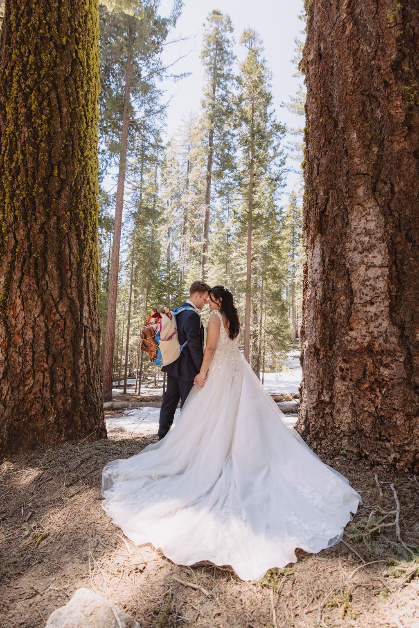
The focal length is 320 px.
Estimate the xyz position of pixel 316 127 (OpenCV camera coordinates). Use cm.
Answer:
(106, -184, 314)

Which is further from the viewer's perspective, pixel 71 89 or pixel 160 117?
pixel 160 117

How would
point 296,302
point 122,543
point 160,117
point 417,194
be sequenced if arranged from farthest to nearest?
point 296,302
point 160,117
point 417,194
point 122,543

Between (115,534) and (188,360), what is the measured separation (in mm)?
2152

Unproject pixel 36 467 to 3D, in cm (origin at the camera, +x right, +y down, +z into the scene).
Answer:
(-163, 145, 299)

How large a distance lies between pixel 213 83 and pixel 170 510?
23.6 metres

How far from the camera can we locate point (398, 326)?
8.46 feet

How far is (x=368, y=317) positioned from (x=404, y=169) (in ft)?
4.09

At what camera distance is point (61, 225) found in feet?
11.1

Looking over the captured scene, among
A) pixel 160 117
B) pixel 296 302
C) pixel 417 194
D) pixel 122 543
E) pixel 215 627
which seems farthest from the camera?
pixel 296 302

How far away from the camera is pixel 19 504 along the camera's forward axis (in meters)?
2.55

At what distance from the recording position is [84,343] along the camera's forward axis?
3.50 m

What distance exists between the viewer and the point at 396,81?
2.67 m

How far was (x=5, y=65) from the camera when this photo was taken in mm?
3295

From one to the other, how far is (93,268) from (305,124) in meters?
2.83

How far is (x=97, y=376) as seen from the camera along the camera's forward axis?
3703mm

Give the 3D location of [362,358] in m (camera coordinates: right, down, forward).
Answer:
(1.31, 0.38, 2.73)

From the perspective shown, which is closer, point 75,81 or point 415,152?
point 415,152

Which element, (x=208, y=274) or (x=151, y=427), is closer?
(x=151, y=427)

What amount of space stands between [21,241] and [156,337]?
1.80 meters

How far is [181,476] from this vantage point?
2.88m

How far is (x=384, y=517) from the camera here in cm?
211

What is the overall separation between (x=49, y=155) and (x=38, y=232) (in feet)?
2.71
